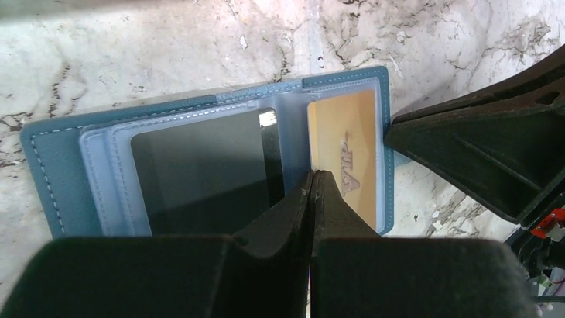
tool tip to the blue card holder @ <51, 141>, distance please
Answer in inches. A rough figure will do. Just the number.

4

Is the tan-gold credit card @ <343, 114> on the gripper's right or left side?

right

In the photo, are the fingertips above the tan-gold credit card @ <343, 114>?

no

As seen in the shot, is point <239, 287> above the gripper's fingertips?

no

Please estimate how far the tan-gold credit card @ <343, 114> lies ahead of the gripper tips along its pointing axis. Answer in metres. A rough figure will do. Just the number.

0.03

